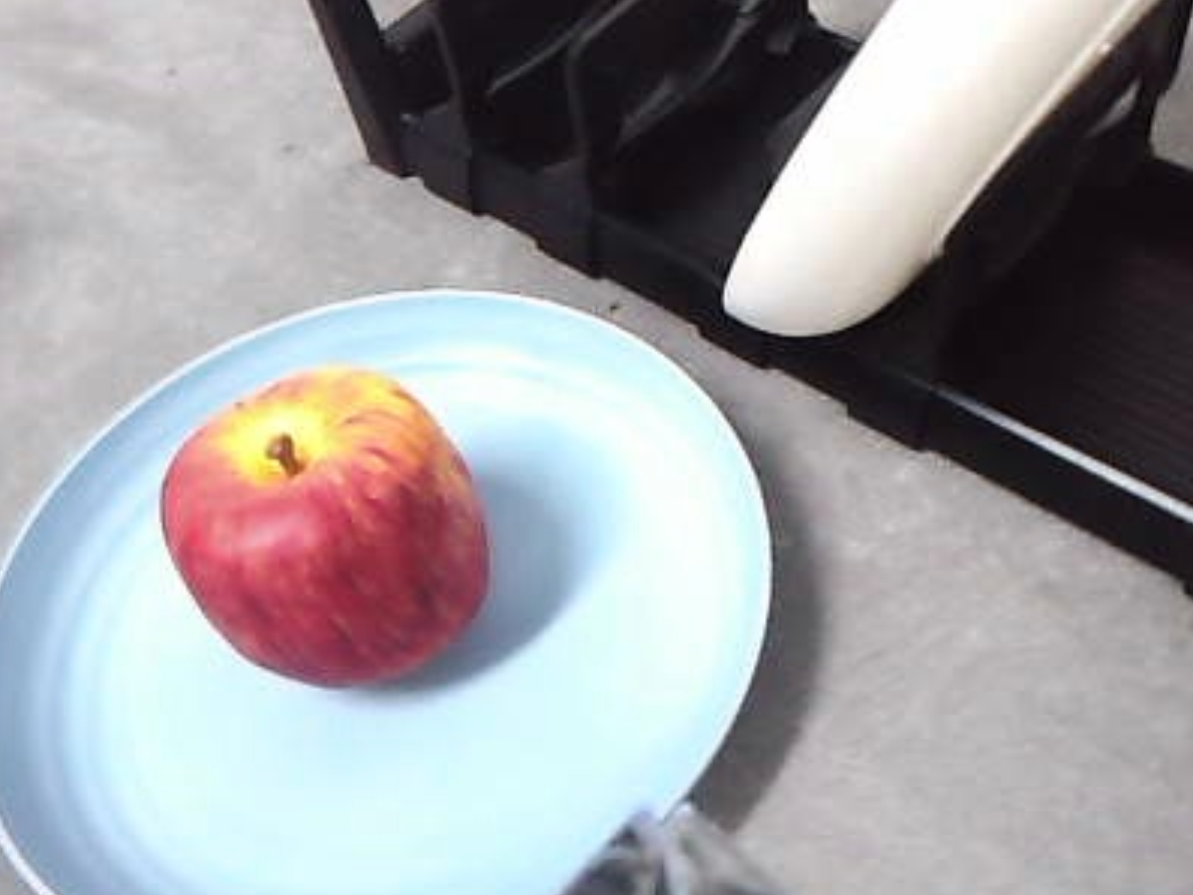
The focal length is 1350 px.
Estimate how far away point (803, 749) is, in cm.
32.3
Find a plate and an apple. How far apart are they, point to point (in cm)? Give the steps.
Plate: pixel (548, 686), depth ~ 33.4 cm
Apple: pixel (320, 527), depth ~ 28.7 cm
Difference in the image plane ~ 5.8 cm
Depth difference = 33.4 - 28.7 = 4.7 cm
Straight-line distance = sqrt(difference in the image plane**2 + depth difference**2) = sqrt(5.8**2 + 4.7**2) = 7.5 cm
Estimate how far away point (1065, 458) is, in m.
0.33
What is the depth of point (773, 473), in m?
0.37
